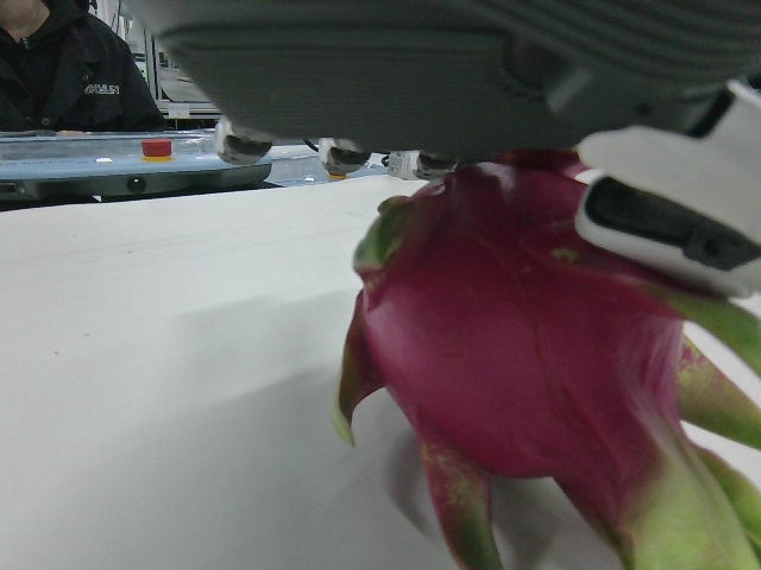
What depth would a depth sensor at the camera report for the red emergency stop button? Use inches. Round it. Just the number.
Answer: 22
